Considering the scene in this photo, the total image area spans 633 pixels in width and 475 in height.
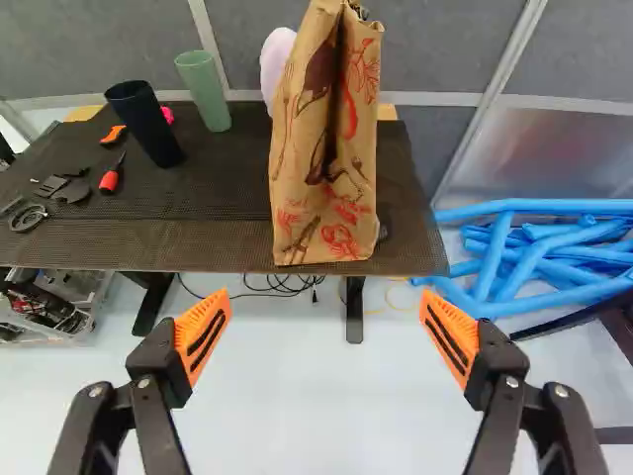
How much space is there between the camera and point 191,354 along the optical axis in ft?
0.410

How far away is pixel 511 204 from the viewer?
3.434 feet

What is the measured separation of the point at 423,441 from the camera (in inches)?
30.81

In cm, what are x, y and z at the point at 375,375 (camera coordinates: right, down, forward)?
(18.7, 49.2, 89.5)

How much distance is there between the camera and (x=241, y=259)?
435 mm

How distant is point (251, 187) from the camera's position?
54.0 cm

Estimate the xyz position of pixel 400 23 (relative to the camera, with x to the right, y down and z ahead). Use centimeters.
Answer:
(20.0, -60.9, 62.6)

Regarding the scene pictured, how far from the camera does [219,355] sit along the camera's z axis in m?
0.943

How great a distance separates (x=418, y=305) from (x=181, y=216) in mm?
962

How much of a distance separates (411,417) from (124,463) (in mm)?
991

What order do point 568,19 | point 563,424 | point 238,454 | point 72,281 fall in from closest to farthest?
1. point 563,424
2. point 568,19
3. point 238,454
4. point 72,281

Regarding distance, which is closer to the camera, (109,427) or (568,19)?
(109,427)

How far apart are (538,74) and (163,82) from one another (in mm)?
1211

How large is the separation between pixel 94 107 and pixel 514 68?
1.392 m

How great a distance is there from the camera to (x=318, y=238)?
398 mm

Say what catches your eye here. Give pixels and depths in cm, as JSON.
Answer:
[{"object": "dark cup", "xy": [146, 125], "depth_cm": 49.0}, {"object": "table", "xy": [130, 232], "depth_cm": 47.0}]

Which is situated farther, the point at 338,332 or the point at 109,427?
the point at 338,332

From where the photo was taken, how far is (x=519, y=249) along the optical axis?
1.041m
